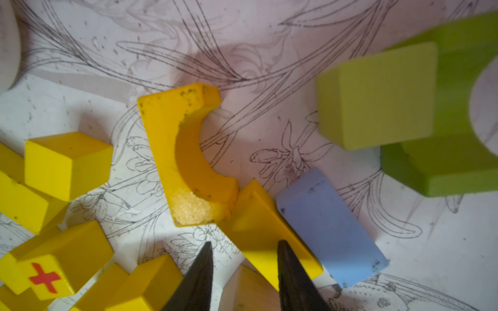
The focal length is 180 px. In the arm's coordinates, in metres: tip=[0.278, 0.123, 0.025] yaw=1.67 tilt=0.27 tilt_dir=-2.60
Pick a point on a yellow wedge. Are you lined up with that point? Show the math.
Yellow wedge: pixel (269, 231)
Where the gripper would land: (246, 247)
Offset right in the picture ≈ 0.012 m
Offset up in the picture ≈ 0.011 m
Picture right, in the arm's axes = (cos(yaw), sin(yaw)) = (cos(1.67), sin(1.67)) = (-0.099, 0.995)
Picture up, in the arm's axes = (-sin(yaw), cos(yaw)) = (-0.995, -0.099)
Move = offset right × picture right + offset up × picture up = 0.012 × (-0.099, 0.995) + 0.011 × (-0.995, -0.099) = (-0.012, 0.011) m
New position = tip + move = (0.278, 0.123) + (-0.012, 0.011) = (0.266, 0.134) m
Length of the move = √((-0.012)² + 0.011²) = 0.016 m
Lined up (within 0.02 m)? 0.016 < 0.02, so yes
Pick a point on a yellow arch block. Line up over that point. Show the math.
Yellow arch block: pixel (186, 156)
Where the gripper would land: (246, 247)
Offset right in the picture ≈ -0.029 m
Offset up in the picture ≈ 0.050 m
Picture right, in the arm's axes = (cos(yaw), sin(yaw)) = (cos(1.67), sin(1.67)) = (-0.099, 0.995)
Picture up, in the arm's axes = (-sin(yaw), cos(yaw)) = (-0.995, -0.099)
Move = offset right × picture right + offset up × picture up = -0.029 × (-0.099, 0.995) + 0.050 × (-0.995, -0.099) = (-0.047, -0.034) m
New position = tip + move = (0.278, 0.123) + (-0.047, -0.034) = (0.231, 0.089) m
Length of the move = √((-0.047)² + (-0.034)²) = 0.058 m
Lined up before moving (within 0.02 m)? 0.058 ≥ 0.02, so no
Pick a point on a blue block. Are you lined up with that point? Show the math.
Blue block: pixel (331, 228)
Where the gripper would land: (246, 247)
Offset right in the picture ≈ 0.045 m
Offset up in the picture ≈ 0.015 m
Picture right, in the arm's axes = (cos(yaw), sin(yaw)) = (cos(1.67), sin(1.67)) = (-0.099, 0.995)
Picture up, in the arm's axes = (-sin(yaw), cos(yaw)) = (-0.995, -0.099)
Move = offset right × picture right + offset up × picture up = 0.045 × (-0.099, 0.995) + 0.015 × (-0.995, -0.099) = (-0.019, 0.043) m
New position = tip + move = (0.278, 0.123) + (-0.019, 0.043) = (0.259, 0.166) m
Length of the move = √((-0.019)² + 0.043²) = 0.047 m
Lined up (within 0.02 m)? 0.047 ≥ 0.02, so no
